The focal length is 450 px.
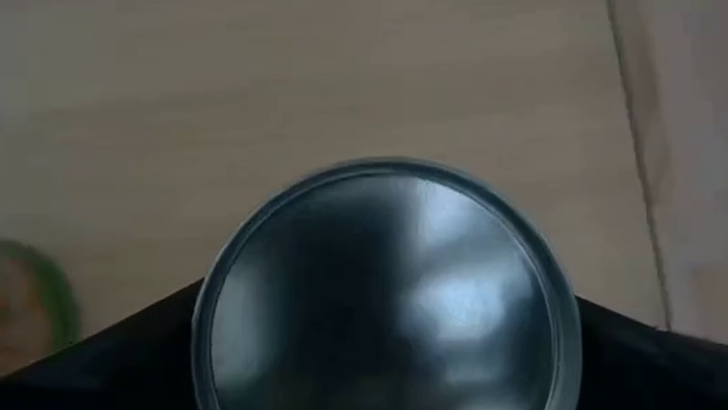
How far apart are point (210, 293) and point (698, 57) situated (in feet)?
0.847

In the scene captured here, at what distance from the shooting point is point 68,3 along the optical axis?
0.554 ft

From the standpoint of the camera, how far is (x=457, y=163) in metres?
0.185

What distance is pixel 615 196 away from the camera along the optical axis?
0.646 ft

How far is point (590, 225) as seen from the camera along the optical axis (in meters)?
0.194

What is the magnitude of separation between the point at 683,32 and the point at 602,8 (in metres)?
0.058

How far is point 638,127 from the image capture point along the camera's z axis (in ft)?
0.671

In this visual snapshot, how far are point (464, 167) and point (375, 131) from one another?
0.130 ft

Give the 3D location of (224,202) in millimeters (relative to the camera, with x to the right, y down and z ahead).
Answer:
(-54, -1, 170)

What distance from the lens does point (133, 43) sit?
0.560ft

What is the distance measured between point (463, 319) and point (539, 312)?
0.013 meters

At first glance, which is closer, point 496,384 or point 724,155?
point 496,384

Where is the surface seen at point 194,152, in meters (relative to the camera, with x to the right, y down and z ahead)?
(-0.066, -0.020, 0.170)

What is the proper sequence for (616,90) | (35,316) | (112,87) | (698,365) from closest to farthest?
(698,365) → (35,316) → (112,87) → (616,90)

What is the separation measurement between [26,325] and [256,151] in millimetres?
99

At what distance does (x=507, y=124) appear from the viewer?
0.191m

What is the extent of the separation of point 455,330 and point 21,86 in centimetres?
18.3

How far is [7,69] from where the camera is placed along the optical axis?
0.536ft

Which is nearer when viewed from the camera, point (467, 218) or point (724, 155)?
point (467, 218)

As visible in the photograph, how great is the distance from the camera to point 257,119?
0.574 feet

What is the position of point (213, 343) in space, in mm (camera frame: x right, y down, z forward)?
(-26, 24, 75)

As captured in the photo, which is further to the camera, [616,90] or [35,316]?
[616,90]

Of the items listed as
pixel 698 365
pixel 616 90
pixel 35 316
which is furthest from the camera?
pixel 616 90
